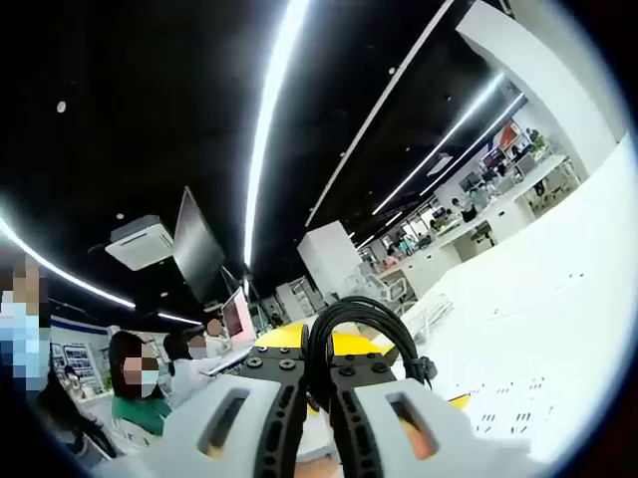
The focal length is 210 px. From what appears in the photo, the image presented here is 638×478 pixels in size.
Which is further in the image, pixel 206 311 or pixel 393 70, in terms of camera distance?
pixel 206 311

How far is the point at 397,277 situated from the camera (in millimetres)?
3373

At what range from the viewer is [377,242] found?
5.21 meters

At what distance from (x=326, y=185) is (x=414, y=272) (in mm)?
2153

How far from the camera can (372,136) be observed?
3.10 m

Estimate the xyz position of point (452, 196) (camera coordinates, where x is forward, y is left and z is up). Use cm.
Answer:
(472.4, -354.3, 108.6)

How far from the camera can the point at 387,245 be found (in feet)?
16.49

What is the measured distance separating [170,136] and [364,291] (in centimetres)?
408.2

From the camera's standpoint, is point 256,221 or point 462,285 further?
point 256,221

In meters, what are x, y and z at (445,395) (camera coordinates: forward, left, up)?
(0.208, -0.193, -0.242)

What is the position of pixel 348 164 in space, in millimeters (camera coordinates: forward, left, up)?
(3553, -528, 1286)

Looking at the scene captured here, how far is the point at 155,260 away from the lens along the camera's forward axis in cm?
264.5

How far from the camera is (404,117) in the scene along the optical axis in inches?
111.70

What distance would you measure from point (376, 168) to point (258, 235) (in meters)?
2.78

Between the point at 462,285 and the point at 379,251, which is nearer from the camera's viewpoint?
the point at 462,285

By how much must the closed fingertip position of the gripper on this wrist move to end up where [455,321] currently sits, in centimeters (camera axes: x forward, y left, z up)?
(30.1, -34.0, -16.0)

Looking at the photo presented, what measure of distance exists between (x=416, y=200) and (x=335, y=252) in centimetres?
256.8

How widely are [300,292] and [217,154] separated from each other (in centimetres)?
429.3

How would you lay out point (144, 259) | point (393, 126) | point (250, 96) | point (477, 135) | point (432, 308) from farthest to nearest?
point (477, 135)
point (393, 126)
point (144, 259)
point (250, 96)
point (432, 308)

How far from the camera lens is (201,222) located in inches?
30.95

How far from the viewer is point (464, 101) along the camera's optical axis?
2.69 meters

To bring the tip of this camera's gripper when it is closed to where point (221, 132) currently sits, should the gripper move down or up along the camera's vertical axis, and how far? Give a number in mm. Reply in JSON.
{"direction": "up", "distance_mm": 1242}

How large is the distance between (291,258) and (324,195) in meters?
2.33

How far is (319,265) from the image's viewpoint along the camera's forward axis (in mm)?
5023

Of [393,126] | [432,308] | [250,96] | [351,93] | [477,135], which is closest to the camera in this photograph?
[432,308]

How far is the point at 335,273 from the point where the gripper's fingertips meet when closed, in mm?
4753

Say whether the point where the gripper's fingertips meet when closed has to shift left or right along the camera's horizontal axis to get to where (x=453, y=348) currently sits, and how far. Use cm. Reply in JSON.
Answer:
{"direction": "right", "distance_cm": 26.7}
